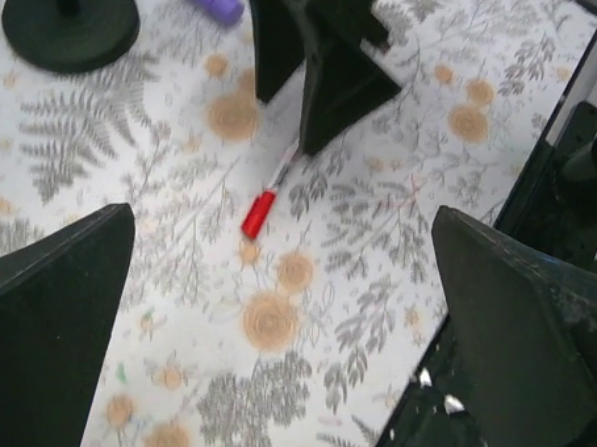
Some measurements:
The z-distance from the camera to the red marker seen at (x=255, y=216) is 40 centimetres.
